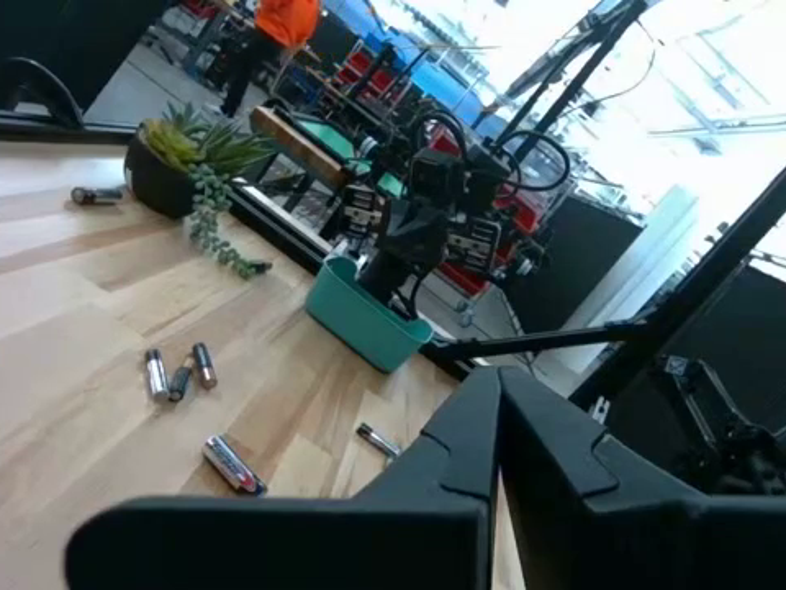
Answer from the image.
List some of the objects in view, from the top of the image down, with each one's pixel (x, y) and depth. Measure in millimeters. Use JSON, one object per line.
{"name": "succulent plant", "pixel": [212, 154], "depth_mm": 586}
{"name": "black plant pot", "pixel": [158, 186], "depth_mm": 556}
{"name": "battery", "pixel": [82, 195], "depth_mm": 486}
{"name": "battery", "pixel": [203, 363], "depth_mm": 406}
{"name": "battery", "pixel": [158, 381], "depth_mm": 359}
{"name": "battery", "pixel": [179, 384], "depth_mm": 370}
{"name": "battery", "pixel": [216, 449], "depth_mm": 346}

